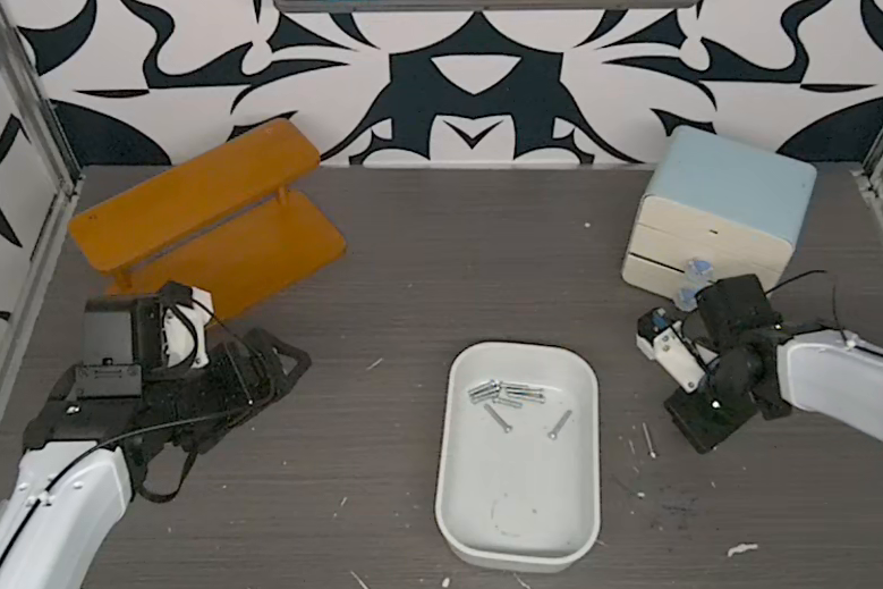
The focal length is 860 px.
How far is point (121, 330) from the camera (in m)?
0.65
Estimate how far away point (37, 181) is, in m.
1.23
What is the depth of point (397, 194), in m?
1.21
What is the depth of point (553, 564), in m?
0.82
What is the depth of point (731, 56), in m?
1.13
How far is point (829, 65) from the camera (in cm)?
113.0
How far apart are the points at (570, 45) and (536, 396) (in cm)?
45.9
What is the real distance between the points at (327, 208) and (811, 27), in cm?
67.0
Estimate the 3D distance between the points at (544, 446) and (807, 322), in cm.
33.1
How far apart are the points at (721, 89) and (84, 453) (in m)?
0.94
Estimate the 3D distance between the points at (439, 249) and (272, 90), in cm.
31.2
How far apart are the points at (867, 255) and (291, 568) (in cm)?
83.5
